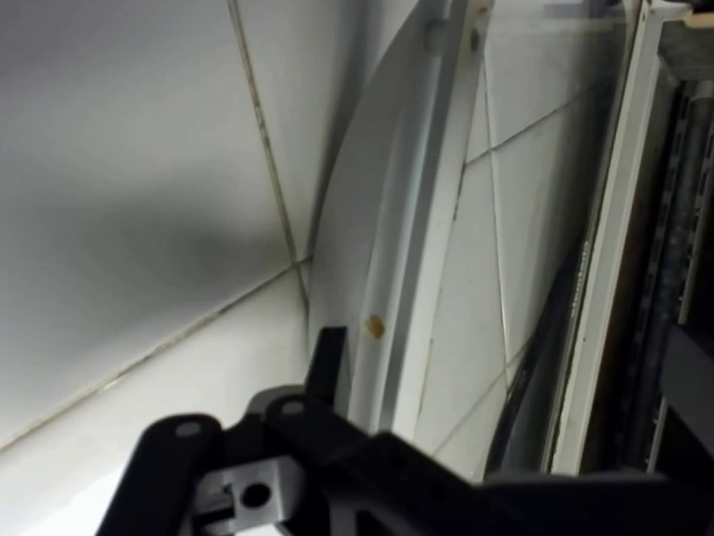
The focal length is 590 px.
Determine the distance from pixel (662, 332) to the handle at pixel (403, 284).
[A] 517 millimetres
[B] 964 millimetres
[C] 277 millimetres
[C]
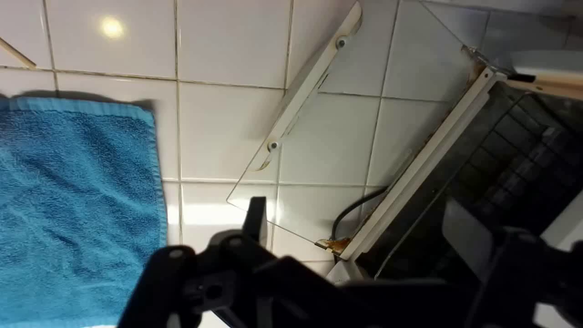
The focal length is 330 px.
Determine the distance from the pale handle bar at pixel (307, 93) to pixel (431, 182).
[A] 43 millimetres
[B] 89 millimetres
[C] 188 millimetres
[C]
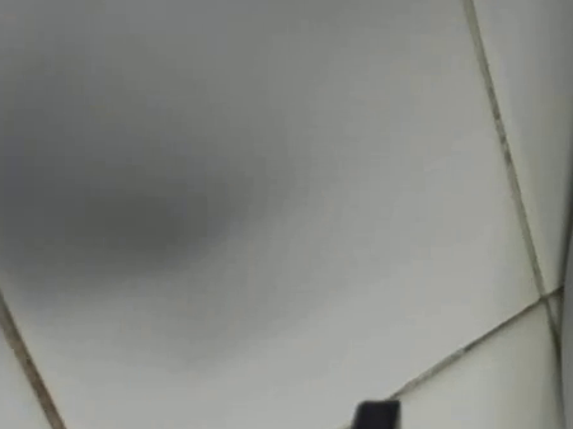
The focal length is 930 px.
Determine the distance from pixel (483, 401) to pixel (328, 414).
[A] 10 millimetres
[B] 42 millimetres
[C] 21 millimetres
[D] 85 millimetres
[B]
